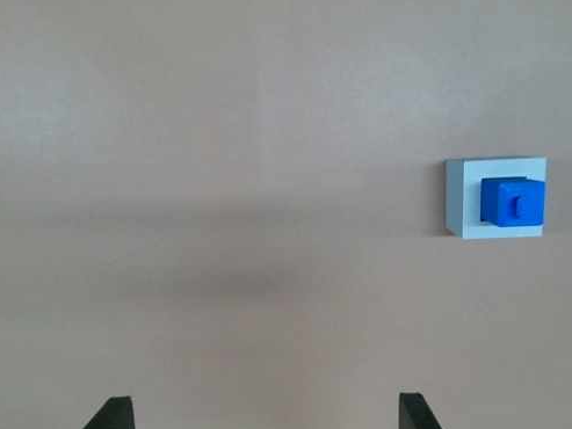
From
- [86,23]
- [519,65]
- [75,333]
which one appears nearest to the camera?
[519,65]

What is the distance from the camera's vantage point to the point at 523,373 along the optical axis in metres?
0.611

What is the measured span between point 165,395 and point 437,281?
440mm

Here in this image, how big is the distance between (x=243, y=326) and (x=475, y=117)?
0.424m

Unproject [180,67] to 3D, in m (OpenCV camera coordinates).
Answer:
(-0.138, -0.192, 0.599)

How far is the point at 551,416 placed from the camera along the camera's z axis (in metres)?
0.615

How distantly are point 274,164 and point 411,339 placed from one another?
31.2 centimetres

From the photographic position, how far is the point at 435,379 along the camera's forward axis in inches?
24.61

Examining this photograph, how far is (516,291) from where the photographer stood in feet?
1.955

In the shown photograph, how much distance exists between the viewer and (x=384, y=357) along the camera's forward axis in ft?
2.061

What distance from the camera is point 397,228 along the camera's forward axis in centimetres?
60.1

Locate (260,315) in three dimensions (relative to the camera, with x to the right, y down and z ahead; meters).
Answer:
(-0.036, 0.147, 0.638)

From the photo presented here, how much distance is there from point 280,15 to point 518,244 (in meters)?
0.431

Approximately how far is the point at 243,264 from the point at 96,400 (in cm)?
32.5

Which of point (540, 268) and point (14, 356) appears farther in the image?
point (14, 356)

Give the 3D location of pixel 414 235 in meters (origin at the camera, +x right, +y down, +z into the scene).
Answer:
(0.174, 0.029, 0.600)

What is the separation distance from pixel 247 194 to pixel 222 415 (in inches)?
13.45

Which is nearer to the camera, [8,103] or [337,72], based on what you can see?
[337,72]

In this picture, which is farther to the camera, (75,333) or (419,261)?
(75,333)

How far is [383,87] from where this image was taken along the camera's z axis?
577 millimetres

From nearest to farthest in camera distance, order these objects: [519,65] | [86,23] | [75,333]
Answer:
1. [519,65]
2. [86,23]
3. [75,333]

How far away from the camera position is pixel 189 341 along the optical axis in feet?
2.149

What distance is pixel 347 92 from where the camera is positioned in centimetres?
58.3
